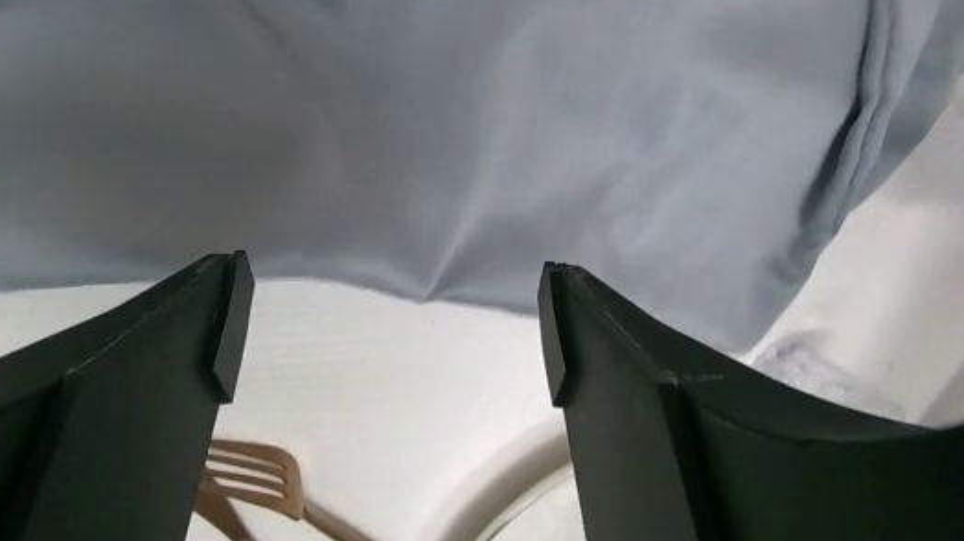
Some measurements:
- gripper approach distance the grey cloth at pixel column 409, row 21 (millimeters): 111
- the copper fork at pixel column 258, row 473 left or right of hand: left
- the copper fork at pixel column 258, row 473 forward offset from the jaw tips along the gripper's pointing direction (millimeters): 22
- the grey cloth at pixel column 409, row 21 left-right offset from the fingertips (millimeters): right 2
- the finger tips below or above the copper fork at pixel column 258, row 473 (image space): above
